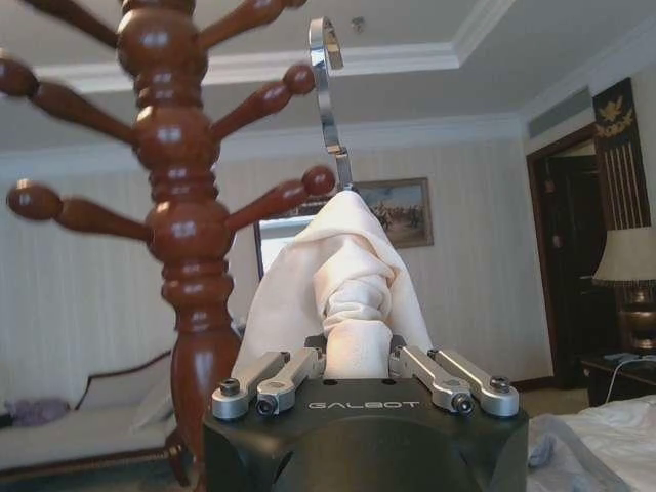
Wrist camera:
Guess how far pixel (584, 323) is from the lens. Give it in m. Tell me briefly.
Answer:
Looks like 3.41 m.
I want to know how far pixel (287, 131) is from the camera. Give it in m. Answer in a sentence.
Answer:
It's about 3.38 m away.
Determine whether pixel (571, 24) is positioned at a distance of less than 6 m from the camera. Reply YES or NO.
Answer:
YES
How much distance separates the camera from pixel (245, 284), in m? Answer in a sentence.
Answer:
I'd say 3.28 m.
